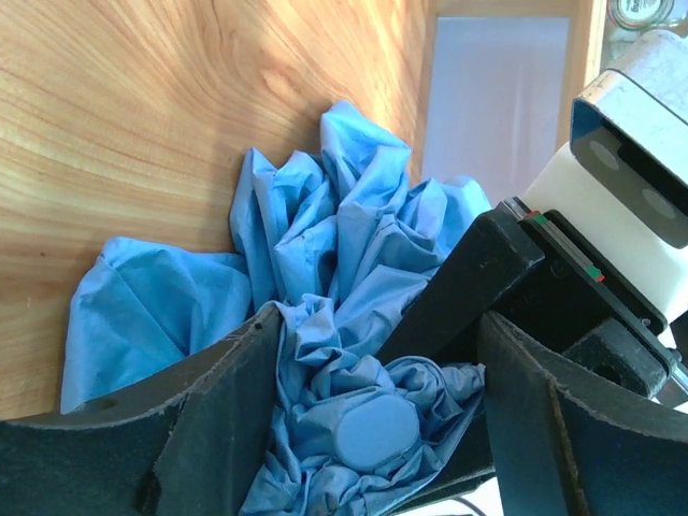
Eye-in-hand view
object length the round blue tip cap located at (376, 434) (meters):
0.02
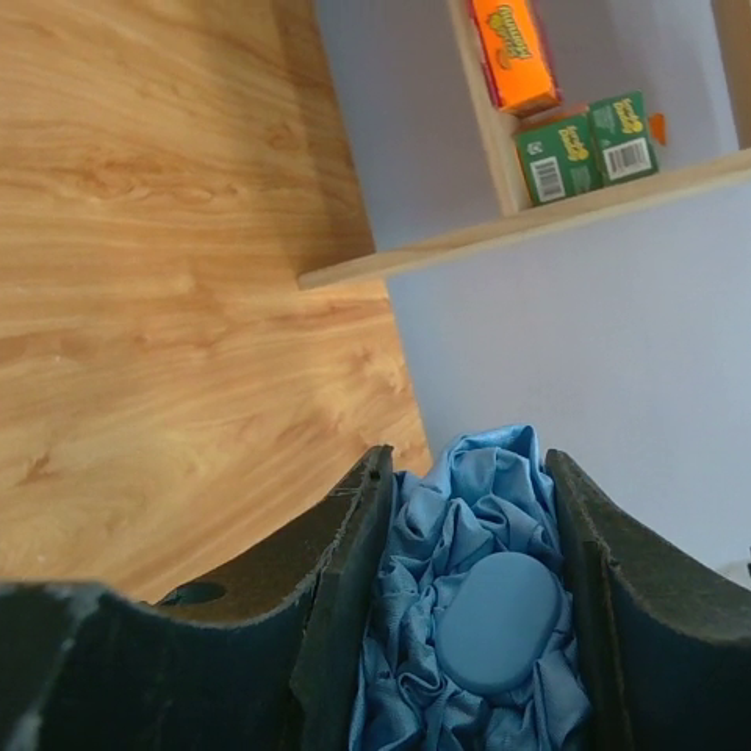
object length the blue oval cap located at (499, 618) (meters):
0.02
